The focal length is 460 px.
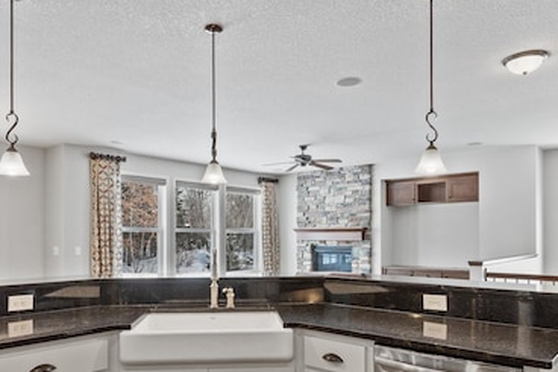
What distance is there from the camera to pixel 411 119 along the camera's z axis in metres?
5.01

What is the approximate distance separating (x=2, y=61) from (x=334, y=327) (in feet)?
9.42

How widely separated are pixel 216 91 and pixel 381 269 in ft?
15.1

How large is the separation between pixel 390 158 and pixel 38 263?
5.34m

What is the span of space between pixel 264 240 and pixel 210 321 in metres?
6.00

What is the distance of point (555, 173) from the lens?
6.57m

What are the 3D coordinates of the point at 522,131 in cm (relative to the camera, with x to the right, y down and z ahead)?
(280, -60, 553)

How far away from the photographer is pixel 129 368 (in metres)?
2.22

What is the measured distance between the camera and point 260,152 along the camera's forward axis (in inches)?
267

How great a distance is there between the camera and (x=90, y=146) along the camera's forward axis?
6252 mm

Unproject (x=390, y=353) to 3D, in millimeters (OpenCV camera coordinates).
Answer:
(501, 754, 2035)

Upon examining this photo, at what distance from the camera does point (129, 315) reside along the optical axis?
8.25 ft

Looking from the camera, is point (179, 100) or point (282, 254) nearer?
point (179, 100)

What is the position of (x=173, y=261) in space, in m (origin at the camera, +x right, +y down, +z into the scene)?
(-1.69, 1.23, 7.30)

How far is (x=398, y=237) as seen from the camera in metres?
7.69

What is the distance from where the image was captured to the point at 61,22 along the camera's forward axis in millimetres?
2732

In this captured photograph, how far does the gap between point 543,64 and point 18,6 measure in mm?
3389

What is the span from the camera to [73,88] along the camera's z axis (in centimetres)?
391

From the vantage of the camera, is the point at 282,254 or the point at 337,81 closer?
the point at 337,81

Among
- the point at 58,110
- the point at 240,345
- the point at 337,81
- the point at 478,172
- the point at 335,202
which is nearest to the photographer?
the point at 240,345

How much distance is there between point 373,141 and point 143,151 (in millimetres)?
3167

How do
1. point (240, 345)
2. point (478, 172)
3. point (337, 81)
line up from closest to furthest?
point (240, 345), point (337, 81), point (478, 172)

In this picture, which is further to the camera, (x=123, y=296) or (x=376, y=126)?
(x=376, y=126)
